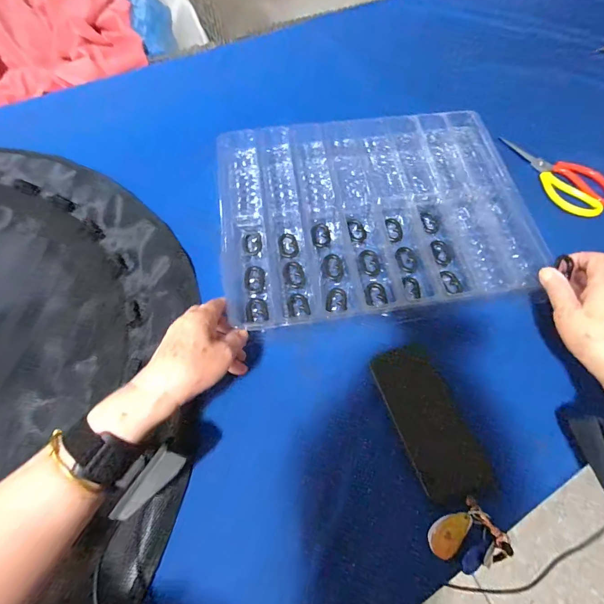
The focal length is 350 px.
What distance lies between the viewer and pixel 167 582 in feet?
1.085

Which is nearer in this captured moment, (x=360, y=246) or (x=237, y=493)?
(x=237, y=493)

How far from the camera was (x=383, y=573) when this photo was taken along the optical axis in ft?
1.086

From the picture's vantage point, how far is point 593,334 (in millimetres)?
321

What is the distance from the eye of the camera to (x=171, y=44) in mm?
1300

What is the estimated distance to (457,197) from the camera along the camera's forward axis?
1.700 ft

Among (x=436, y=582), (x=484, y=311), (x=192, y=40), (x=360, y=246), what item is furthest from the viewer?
(x=192, y=40)

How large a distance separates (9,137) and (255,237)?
61.2cm

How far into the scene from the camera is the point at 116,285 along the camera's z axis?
1.628 ft

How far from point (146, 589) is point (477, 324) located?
0.444 metres

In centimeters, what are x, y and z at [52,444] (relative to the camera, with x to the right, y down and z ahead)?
(-19.2, 11.1, 29.0)

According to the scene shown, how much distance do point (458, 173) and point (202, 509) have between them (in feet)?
1.859

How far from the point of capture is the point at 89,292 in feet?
1.623

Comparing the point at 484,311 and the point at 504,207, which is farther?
the point at 504,207

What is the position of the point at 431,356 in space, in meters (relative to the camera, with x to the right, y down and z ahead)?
(0.162, 0.068, 0.421)

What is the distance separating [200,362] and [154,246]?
278 millimetres

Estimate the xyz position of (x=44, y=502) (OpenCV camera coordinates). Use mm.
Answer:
(-190, 149, 278)

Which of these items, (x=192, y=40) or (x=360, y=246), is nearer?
(x=360, y=246)

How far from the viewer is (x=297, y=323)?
43.7cm

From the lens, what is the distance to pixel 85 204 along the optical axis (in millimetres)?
608

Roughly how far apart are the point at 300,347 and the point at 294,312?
0.156ft

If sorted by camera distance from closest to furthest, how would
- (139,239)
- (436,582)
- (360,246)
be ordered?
1. (436,582)
2. (360,246)
3. (139,239)

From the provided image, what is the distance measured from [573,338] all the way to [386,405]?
208mm
